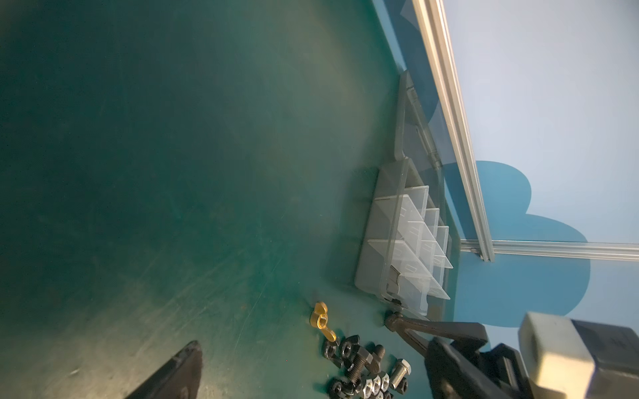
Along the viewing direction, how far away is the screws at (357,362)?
0.288 meters
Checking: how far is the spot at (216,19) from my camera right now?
0.170 meters
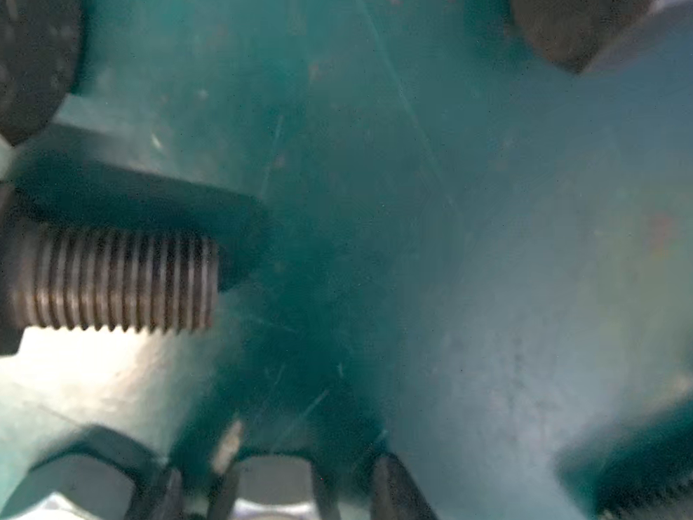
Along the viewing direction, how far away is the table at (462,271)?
0.089 meters
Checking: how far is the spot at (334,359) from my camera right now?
0.089 meters
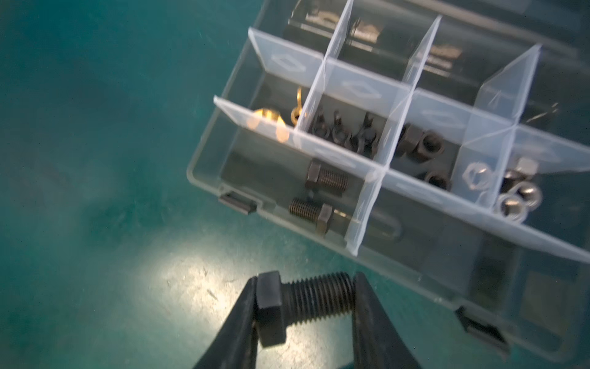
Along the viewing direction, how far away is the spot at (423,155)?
0.195 meters
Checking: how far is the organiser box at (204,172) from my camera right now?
0.223 meters
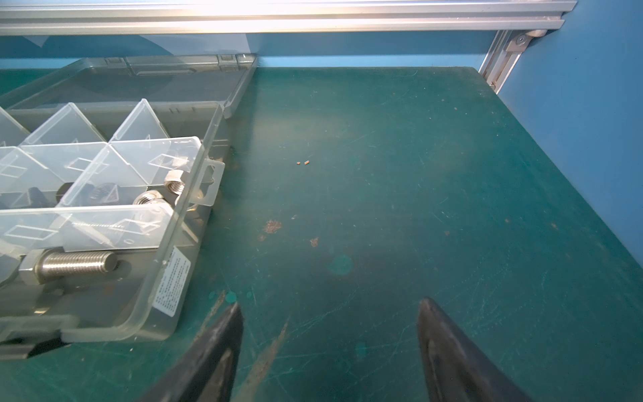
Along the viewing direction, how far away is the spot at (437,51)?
0.400 meters
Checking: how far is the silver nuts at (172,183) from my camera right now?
0.212 meters
